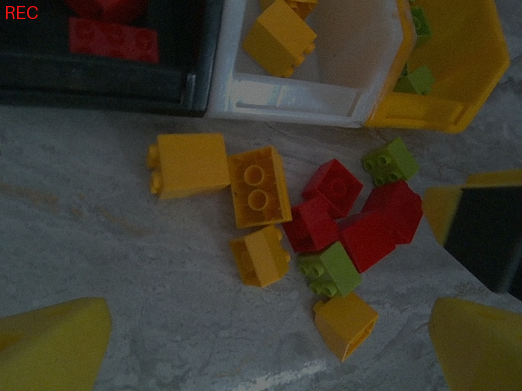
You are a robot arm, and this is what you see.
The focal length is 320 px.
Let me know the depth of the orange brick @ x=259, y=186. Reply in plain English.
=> It's 20.4 cm away.
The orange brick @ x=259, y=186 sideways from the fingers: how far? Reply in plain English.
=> Close to 0.6 cm to the left.
